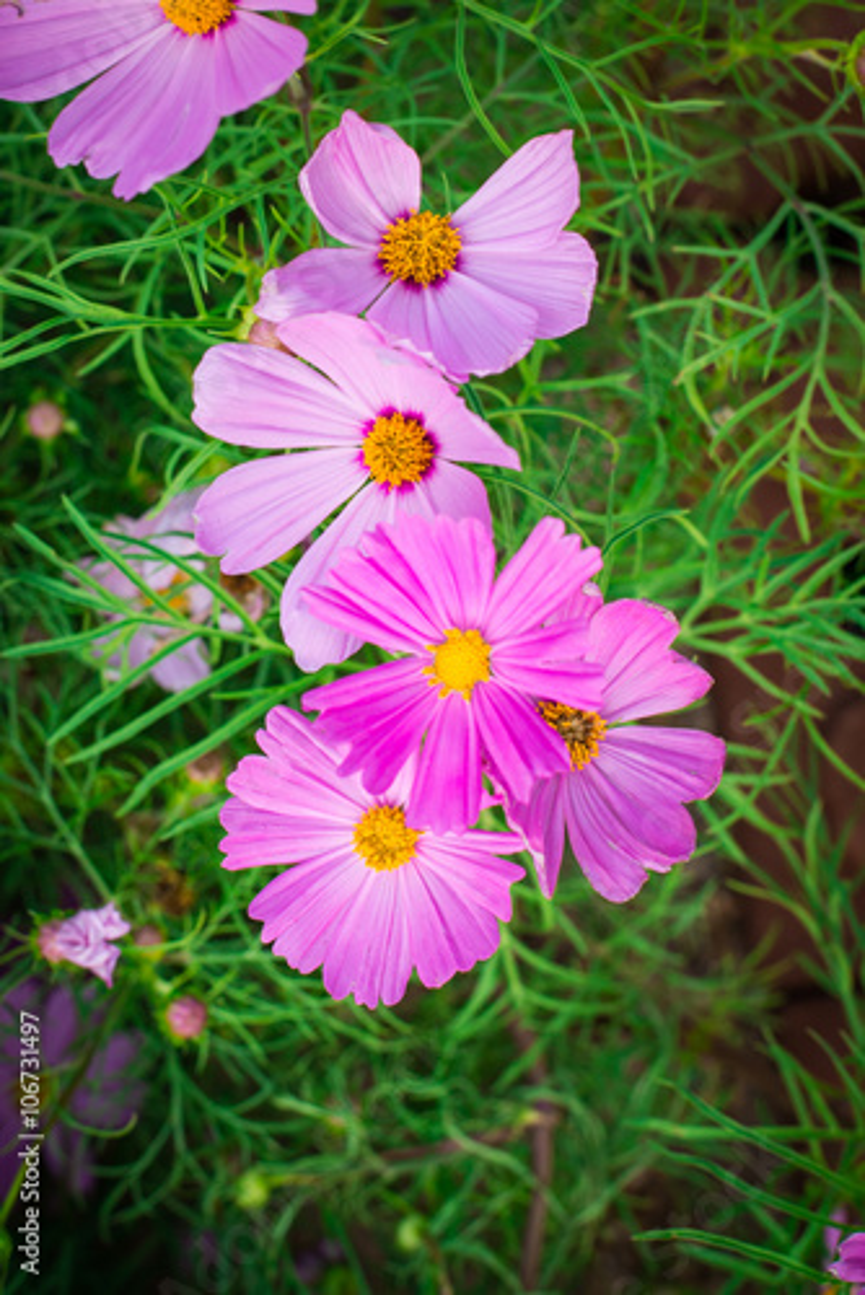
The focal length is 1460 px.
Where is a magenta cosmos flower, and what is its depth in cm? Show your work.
Location: (343, 459)
Endpoints: (234, 573), (410, 350)
Size in pixels = sqrt((410 - 234)**2 + (573 - 350)**2) = 284 px
Actual size ~ 5.6 cm
Distance = focal length * actual size / size in pixels = 1460 * 5.6 / 284 = 28.8 cm
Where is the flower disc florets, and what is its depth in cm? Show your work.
Location: (420, 249)
Endpoints: (381, 262), (459, 236)
Size in pixels = sqrt((459 - 381)**2 + (262 - 236)**2) = 82 px
Actual size ~ 1.6 cm
Distance = focal length * actual size / size in pixels = 1460 * 1.6 / 82 = 28.5 cm
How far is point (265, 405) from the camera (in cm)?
28.4
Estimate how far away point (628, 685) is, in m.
0.295
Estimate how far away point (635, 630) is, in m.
0.280
